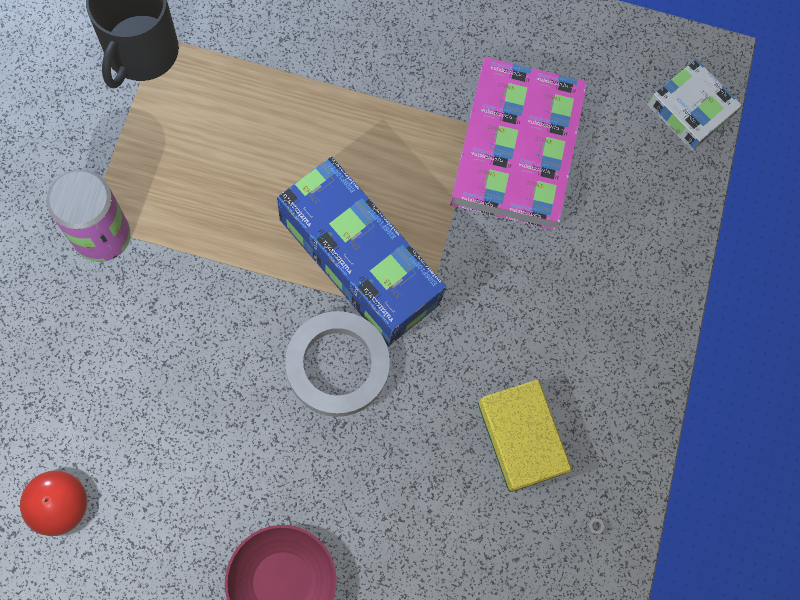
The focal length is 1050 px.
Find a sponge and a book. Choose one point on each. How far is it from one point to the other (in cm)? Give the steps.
Sponge: at (524, 435), depth ≈ 115.1 cm
Book: at (519, 144), depth ≈ 124.7 cm
Offset across the image ≈ 33.2 cm
Depth offset = 124.7 − 115.1 = 9.6 cm
Distance = √(offset across the image² + depth offset²) = √(33.2² + 9.6²) = 34.6 cm
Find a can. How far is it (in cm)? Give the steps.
Pixel: (88, 215)
Edge pixels: (62, 230), (116, 200)
Span in the image = √((116 − 62)² + (230 − 200)²) = 62 px
True span ≈ 6.3 cm
Depth = focal length × true span ÷ span in the image = 1050 × 6.3 ÷ 62 = 106.7 cm
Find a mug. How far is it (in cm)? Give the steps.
Pixel: (135, 49)
Edge pixels: (100, 44), (173, 26)
Span in the image = √((173 − 100)² + (44 − 26)²) = 75 px
True span ≈ 8.4 cm
Depth = focal length × true span ÷ span in the image = 1050 × 8.4 ÷ 75 = 117.6 cm
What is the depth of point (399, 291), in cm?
113.6
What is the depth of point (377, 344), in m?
1.175
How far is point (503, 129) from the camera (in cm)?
125.0
